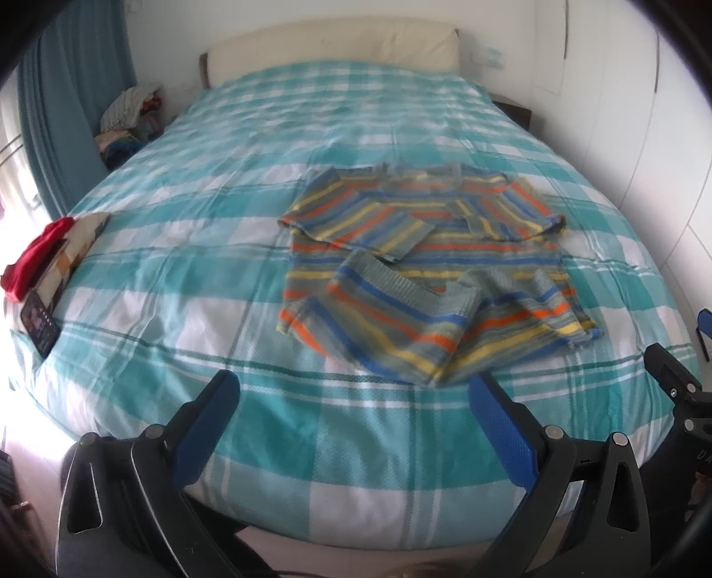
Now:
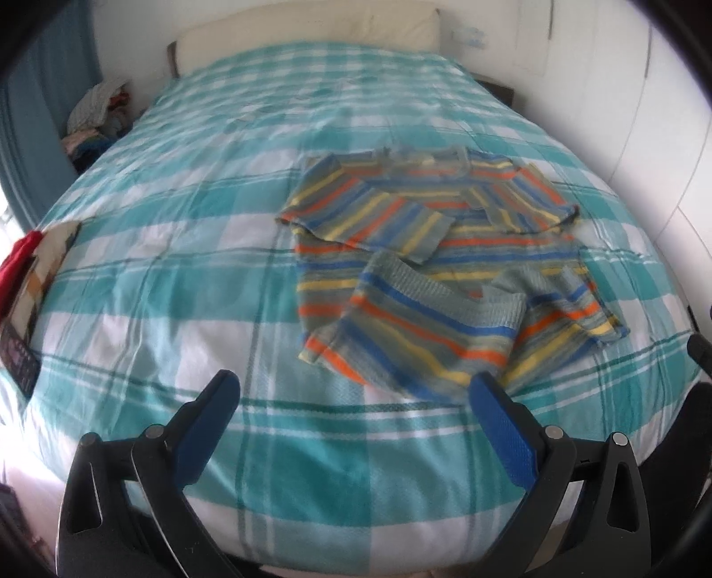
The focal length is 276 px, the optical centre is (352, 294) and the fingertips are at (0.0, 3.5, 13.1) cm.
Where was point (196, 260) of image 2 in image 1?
[208, 251]
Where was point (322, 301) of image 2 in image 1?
[304, 288]
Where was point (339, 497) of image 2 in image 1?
[289, 450]
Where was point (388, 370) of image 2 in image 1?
[343, 342]
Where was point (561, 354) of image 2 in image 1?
[520, 348]
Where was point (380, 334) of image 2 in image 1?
[341, 313]
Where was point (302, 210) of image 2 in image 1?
[301, 215]
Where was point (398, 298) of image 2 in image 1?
[368, 289]
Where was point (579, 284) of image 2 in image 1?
[550, 286]
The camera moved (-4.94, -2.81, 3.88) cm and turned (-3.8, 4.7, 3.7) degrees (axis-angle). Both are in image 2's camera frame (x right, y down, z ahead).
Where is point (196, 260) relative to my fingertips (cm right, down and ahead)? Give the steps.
Same point in image 1: (208, 251)
Lens distortion: large, but it has little effect on this depth
Corrected for the turn = (208, 251) rotated by (3.8, -4.7, -3.7) degrees = (173, 240)
Parallax in x = 173 − 196 = -23 px
Pixels from centre = 173 − 352 = -179 px
Depth = (focal length × move right − pixels from centre × move ahead) ÷ parallax = (276 × (-4.94) − (-179) × 3.88) ÷ (-23) = (-1363.44 − (-694.52)) ÷ (-23) = -668.92 ÷ (-23) = 29.1 cm
Right of the camera ≈ -18.7 cm
Down from the camera ≈ -4.1 cm
Offset = (right, down, depth) − fingertips = (-18.7, -4.1, 29.1) − (0.0, 3.5, 13.1) = (-18.7, -7.6, 16.0) cm
Would the fingertips close on that exact spot? no
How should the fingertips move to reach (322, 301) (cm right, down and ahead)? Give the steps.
Same point in image 1: (304, 288)
Lens distortion: small
Corrected for the turn = (304, 288) rotated by (3.8, -4.7, -3.7) degrees = (279, 273)
Parallax in x = 279 − 322 = -43 px
Pixels from centre = 279 − 352 = -73 px
Depth = (focal length × move right − pixels from centre × move ahead) ÷ parallax = (276 × (-4.94) − (-73) × 3.88) ÷ (-43) = (-1363.44 − (-283.24)) ÷ (-43) = -1080.2 ÷ (-43) = 25.1 cm
Right of the camera = (x − centre x) × depth ÷ focal length = (322 − 352) × 25.1 ÷ 276 = -2.7 cm
Down from the camera = (y − centre y) × depth ÷ focal length = (301 − 294) × 25.1 ÷ 276 = 0.6 cm
Offset = (right, down, depth) − fingertips = (-2.7, 0.6, 25.1) − (0.0, 3.5, 13.1) = (-2.7, -2.9, 12.0) cm
Would the fingertips close on that exact spot? no
